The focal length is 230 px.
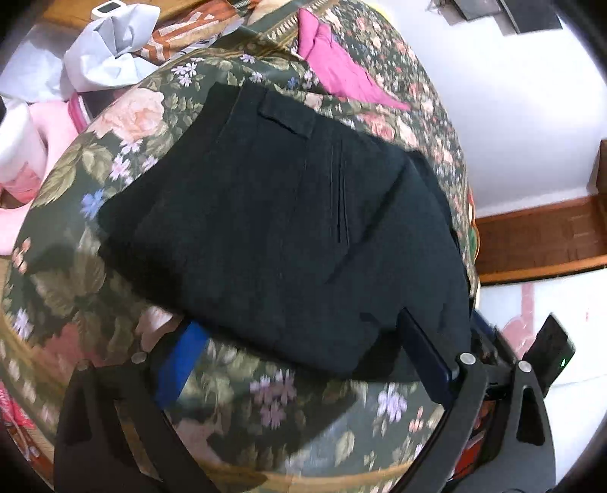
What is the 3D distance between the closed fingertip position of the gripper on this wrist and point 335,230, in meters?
0.05

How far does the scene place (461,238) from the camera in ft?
1.59

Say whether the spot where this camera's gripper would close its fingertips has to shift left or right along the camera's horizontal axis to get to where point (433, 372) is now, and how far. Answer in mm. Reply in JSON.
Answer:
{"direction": "right", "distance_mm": 49}

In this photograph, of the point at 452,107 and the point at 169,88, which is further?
the point at 452,107

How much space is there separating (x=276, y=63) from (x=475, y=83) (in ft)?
5.26

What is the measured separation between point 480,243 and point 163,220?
2.58m

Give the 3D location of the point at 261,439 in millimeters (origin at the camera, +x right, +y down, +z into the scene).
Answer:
(-20, 87, 76)

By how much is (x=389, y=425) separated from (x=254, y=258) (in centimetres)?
13.0

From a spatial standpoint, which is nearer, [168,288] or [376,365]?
[168,288]

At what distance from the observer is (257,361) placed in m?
0.10

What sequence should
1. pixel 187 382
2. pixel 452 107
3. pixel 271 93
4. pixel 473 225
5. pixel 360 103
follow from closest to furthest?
pixel 187 382, pixel 271 93, pixel 360 103, pixel 473 225, pixel 452 107

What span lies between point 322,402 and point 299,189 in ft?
0.40

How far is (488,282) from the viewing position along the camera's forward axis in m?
1.21

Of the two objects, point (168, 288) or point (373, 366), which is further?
point (373, 366)

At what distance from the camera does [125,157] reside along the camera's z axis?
10.1 cm

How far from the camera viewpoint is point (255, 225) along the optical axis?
118mm

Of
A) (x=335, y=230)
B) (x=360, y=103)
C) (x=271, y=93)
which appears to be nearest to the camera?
(x=335, y=230)

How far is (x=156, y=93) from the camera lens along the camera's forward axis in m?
0.12

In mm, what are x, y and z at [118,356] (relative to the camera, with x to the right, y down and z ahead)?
(-83, 50, 70)

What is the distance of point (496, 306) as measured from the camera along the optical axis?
42.71 inches

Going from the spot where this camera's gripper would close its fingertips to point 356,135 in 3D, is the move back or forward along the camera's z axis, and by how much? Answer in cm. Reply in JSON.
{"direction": "forward", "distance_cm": 6.0}

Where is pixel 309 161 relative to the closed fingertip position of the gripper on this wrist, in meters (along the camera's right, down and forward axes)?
(0.003, -0.093, 0.025)

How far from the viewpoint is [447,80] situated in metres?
1.04

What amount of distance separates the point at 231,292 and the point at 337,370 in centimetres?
6.4

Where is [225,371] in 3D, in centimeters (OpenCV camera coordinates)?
(-3.5, 5.6, 8.9)

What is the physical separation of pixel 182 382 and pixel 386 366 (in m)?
0.10

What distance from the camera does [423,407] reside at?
123 millimetres
